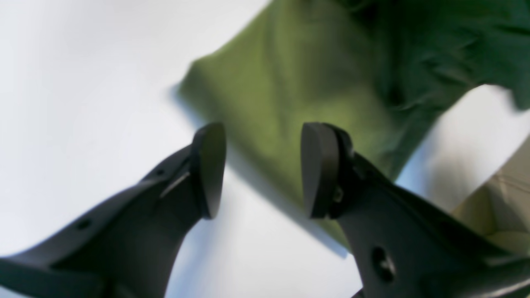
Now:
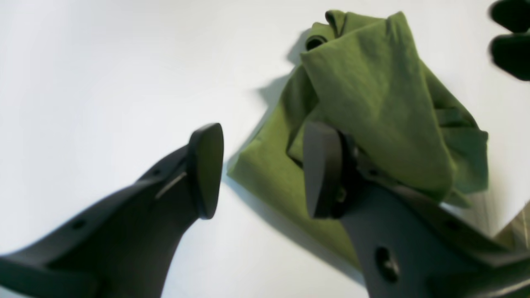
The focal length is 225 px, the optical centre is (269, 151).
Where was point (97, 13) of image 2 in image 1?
out of view
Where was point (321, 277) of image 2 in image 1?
[283, 259]
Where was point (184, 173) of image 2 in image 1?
on the gripper
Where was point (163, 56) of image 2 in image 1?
out of view
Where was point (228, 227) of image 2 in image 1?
hidden
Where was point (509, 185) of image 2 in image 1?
[485, 140]
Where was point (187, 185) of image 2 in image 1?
on the gripper
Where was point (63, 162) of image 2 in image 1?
out of view
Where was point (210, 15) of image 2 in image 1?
out of view
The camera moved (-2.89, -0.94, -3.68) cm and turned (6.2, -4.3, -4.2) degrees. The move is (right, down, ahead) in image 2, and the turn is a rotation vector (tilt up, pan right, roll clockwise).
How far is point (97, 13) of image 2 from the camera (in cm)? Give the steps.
Match in image 1: out of view, so can't triangulate
Depth by eye ≈ 17.4 cm
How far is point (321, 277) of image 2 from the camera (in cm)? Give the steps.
Match in image 1: (283, 259)
Lens distortion: small
Without the rotation = (283, 259) rotated by (-6.2, 4.3, 4.2) degrees = (292, 293)
Parallax in x = 292 - 321 = -29 px
Pixels from centre = 292 - 269 = 23 px
Depth = (focal length · move right - pixels from centre · move ahead) / parallax = (225 · (-2.89) - 23 · (-3.68)) / (-29) = (-650.25 - (-84.64)) / (-29) = -565.61 / (-29) = 19.5 cm
